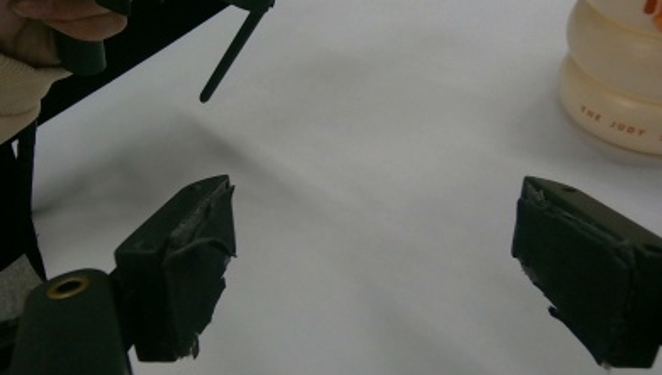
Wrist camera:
<question>Looking at this photo, what's the depth of the holder located at (633, 80)? Round it. Spell it out.</question>
<answer>sixteen centimetres</answer>
<question>How far does the camera sit from the spot at (396, 95)? Round it. Spell it out.</question>
<answer>twenty-eight centimetres</answer>
<question>what is distance of the spot at (645, 313) to the camera
Round it. Spell it out.</question>
<answer>six centimetres</answer>
<question>Out of the spot at (267, 324) and the spot at (158, 75), which one is the farther away?</question>
<answer>the spot at (158, 75)</answer>
